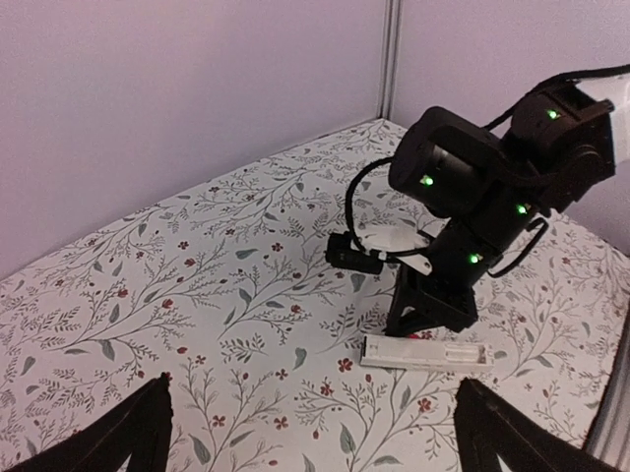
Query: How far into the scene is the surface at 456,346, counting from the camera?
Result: About 338mm.
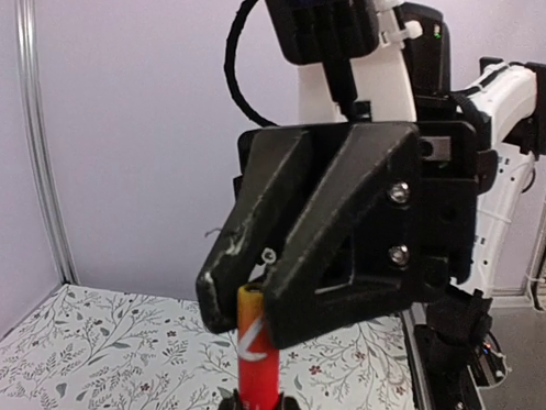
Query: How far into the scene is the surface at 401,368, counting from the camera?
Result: About 500mm.
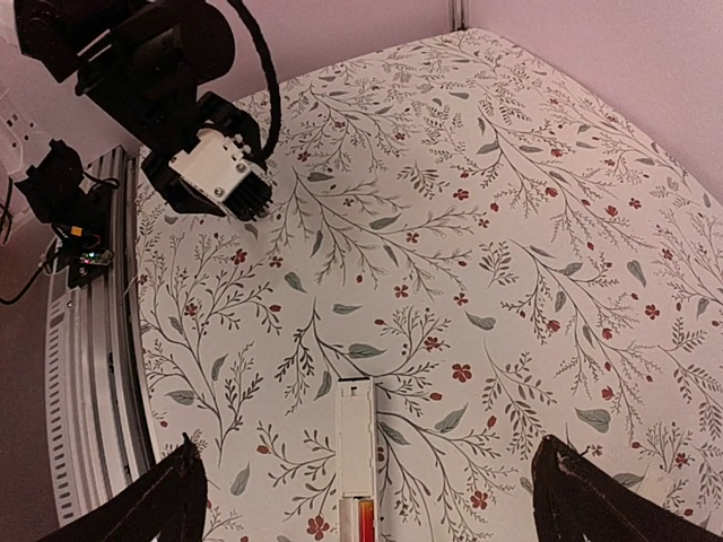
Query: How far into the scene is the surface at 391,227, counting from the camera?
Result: About 393mm.
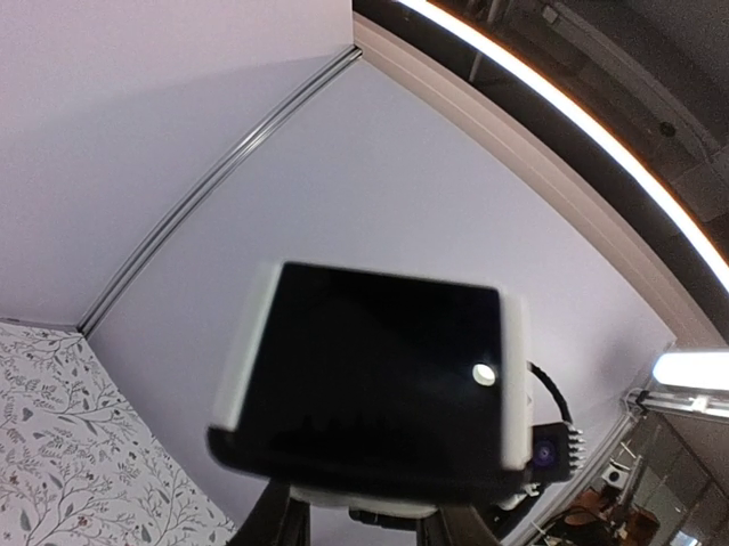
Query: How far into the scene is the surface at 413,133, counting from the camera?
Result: About 820mm.
